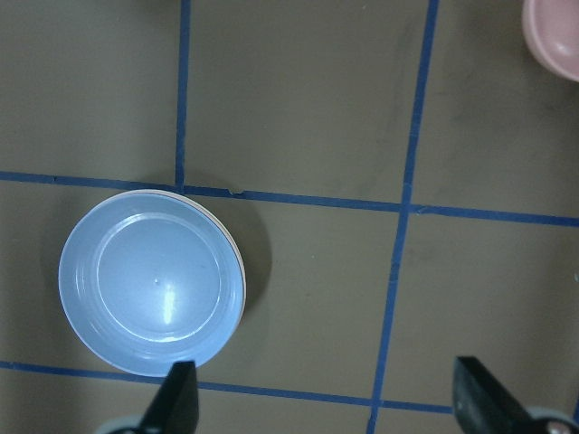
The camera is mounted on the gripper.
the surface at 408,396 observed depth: 0.502 metres
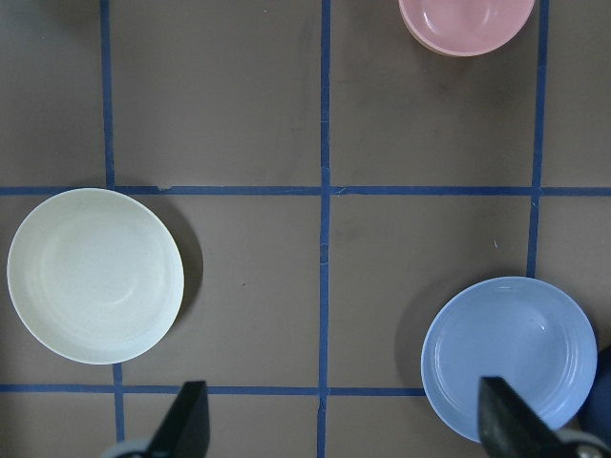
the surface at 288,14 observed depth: 0.486 metres
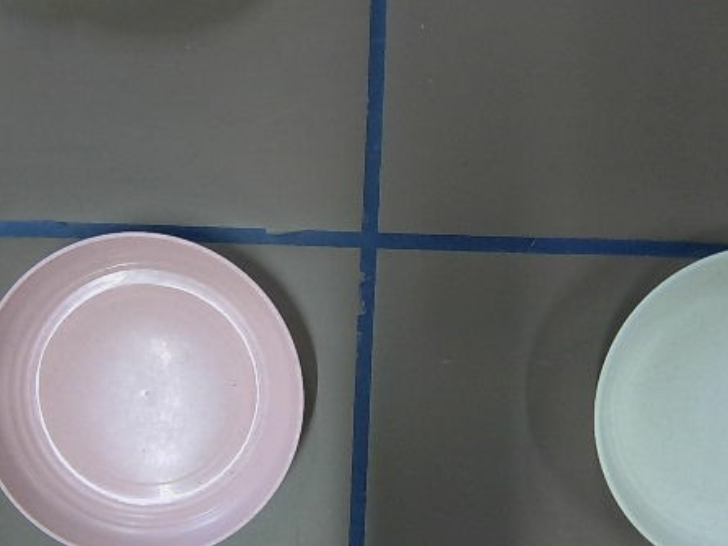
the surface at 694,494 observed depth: 0.481 metres
